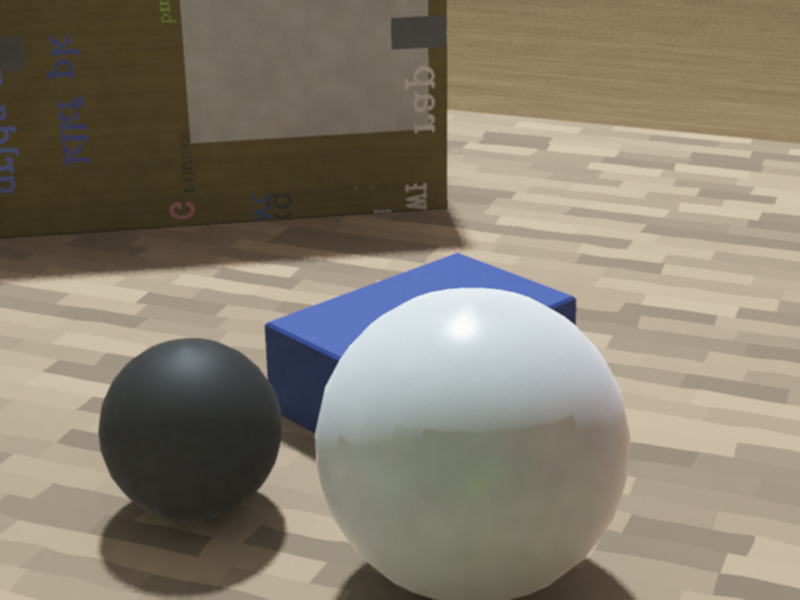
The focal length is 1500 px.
am i right that the point at column 457, row 188 is further from camera than the ball near column 190, row 429
Reply YES or NO.
Answer:
YES
Identify the one closer to the camera: the point at column 554, row 69 or the point at column 378, row 112.
Answer:
the point at column 378, row 112
Please give distance of the ball near column 190, row 429 from the point at column 378, row 112.
Answer:
22.3cm
How far does the point at column 361, row 511 lie from the point of view of this shot?
Answer:
30.0cm
